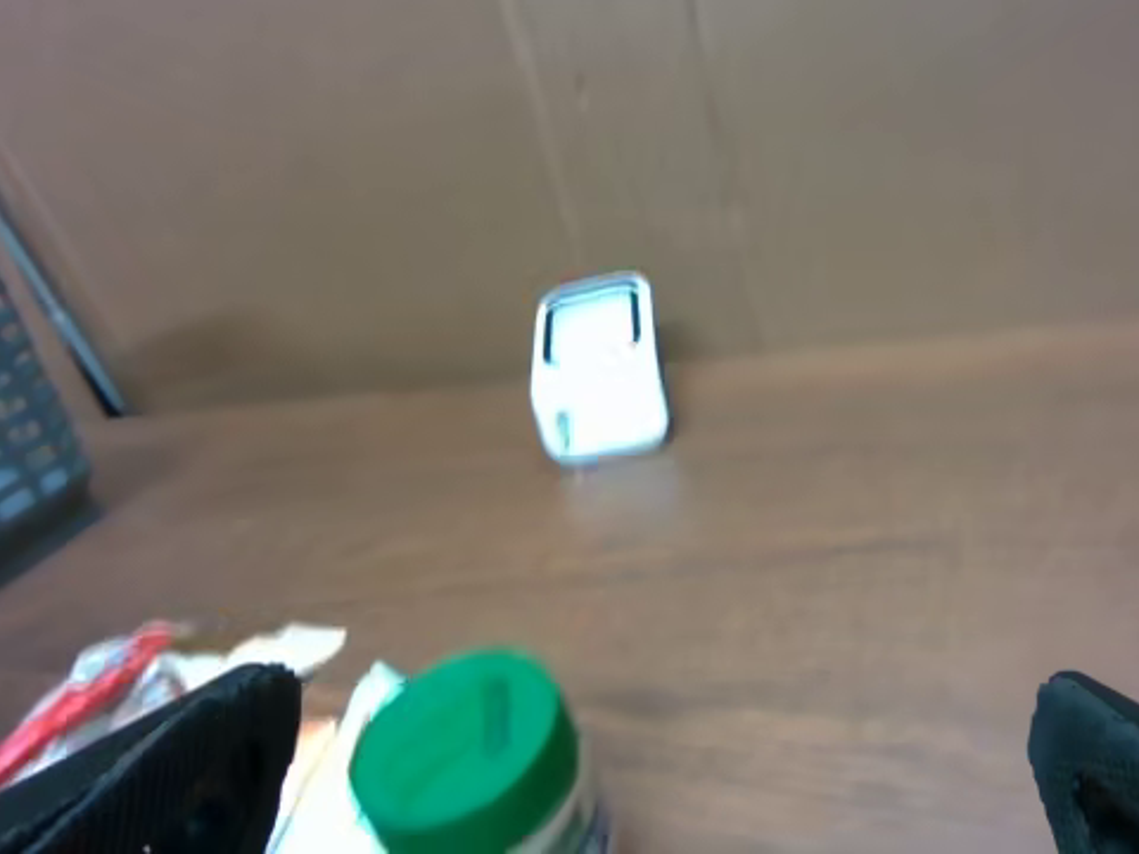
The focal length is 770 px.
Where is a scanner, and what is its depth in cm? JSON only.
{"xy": [596, 366], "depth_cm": 53.0}
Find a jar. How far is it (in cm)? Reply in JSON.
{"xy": [466, 736], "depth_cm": 22.8}
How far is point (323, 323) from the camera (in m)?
0.790
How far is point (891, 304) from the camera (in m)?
0.599
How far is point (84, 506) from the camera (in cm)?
65.7
